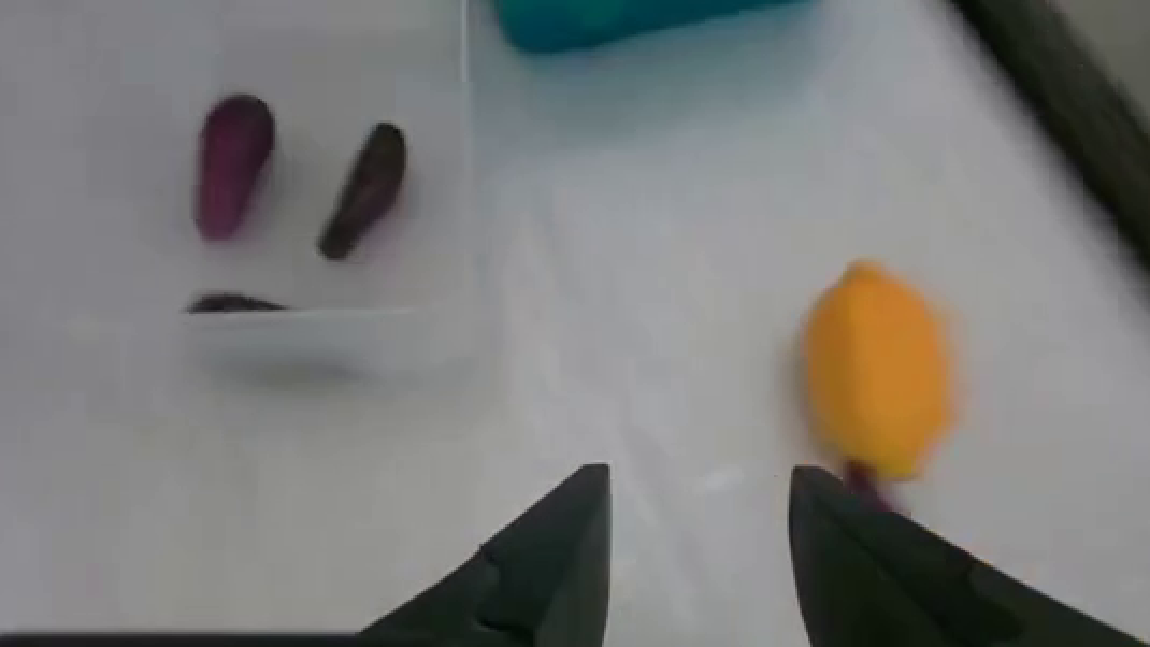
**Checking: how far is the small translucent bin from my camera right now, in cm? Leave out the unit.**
27.2

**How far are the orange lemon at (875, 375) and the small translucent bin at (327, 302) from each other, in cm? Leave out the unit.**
20.8

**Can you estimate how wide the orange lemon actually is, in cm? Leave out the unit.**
6.2

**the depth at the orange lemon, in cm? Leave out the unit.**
23.9

